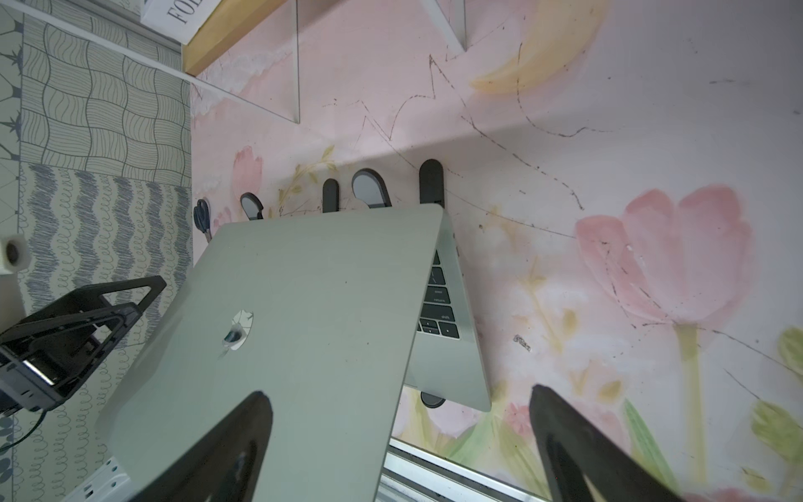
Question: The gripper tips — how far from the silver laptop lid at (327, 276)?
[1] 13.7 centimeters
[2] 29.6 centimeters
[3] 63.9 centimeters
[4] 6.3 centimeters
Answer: 1

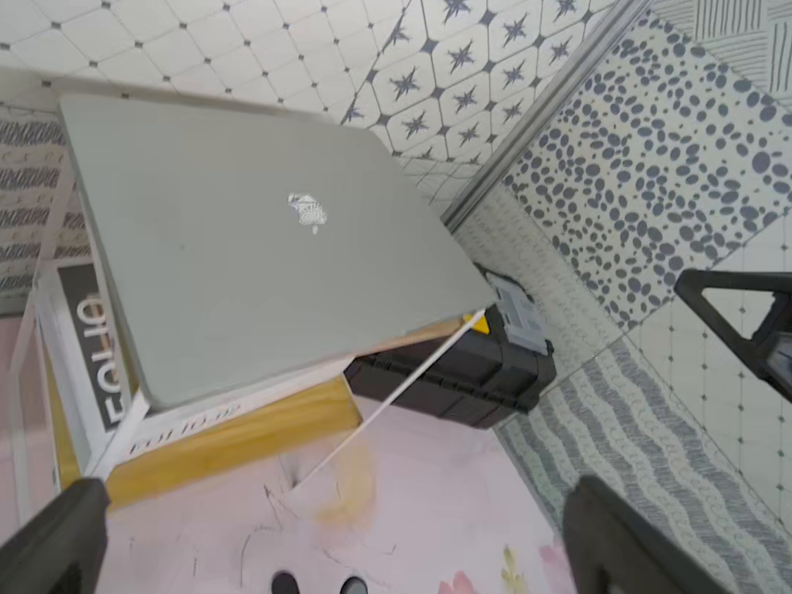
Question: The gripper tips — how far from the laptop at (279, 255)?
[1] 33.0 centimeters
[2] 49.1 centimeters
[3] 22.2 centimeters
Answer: 3

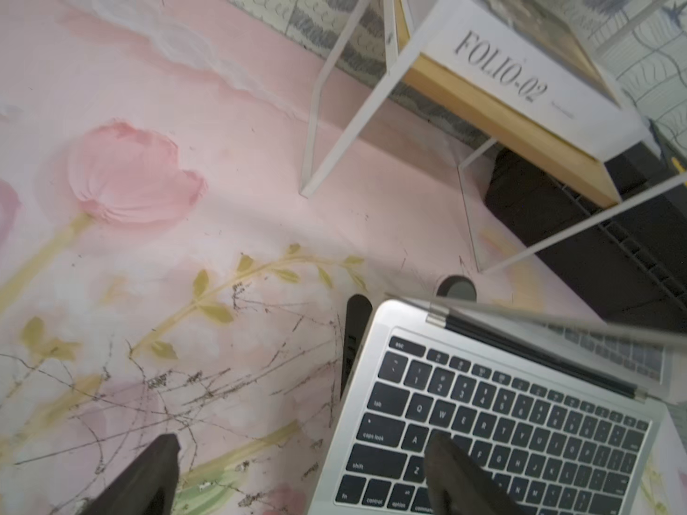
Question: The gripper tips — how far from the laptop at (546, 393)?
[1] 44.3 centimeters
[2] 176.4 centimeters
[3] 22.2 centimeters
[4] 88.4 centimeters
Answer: 3

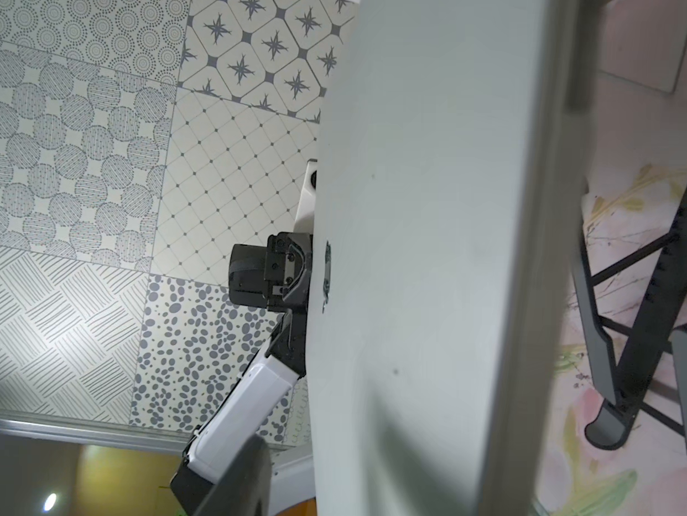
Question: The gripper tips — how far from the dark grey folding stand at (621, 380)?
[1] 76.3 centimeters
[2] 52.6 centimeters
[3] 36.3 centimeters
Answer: 3

